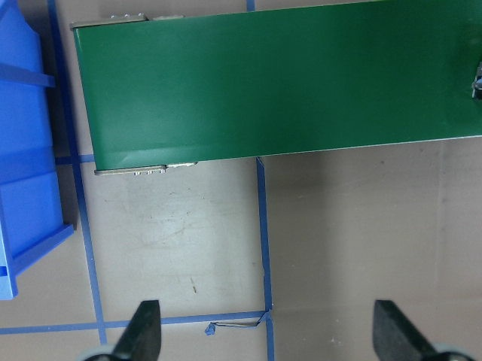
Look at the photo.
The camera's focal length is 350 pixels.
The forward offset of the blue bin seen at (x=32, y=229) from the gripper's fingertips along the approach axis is 229 mm.
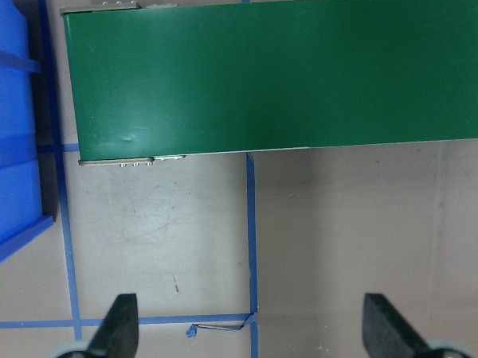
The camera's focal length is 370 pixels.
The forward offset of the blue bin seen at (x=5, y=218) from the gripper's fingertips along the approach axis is 225 mm.
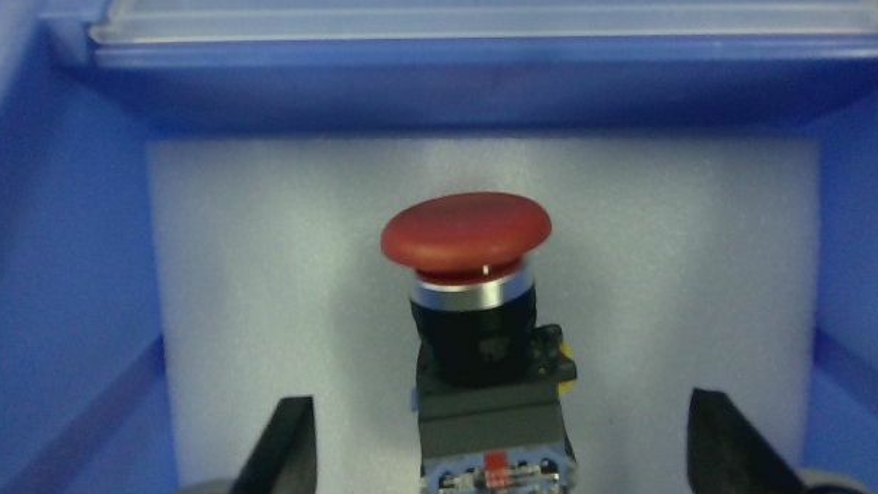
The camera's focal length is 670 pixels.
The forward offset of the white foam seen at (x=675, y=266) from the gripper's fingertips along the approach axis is 23 mm.
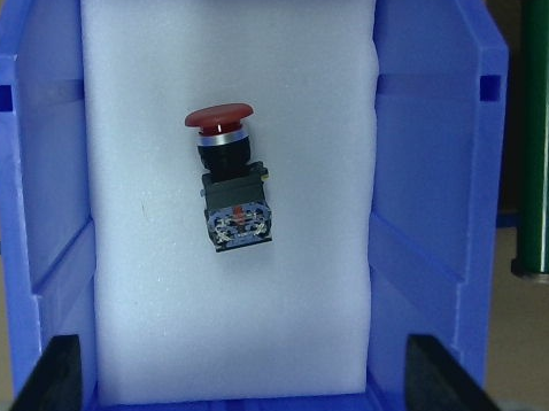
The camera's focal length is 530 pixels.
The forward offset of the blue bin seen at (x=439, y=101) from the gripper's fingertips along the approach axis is 89 mm.
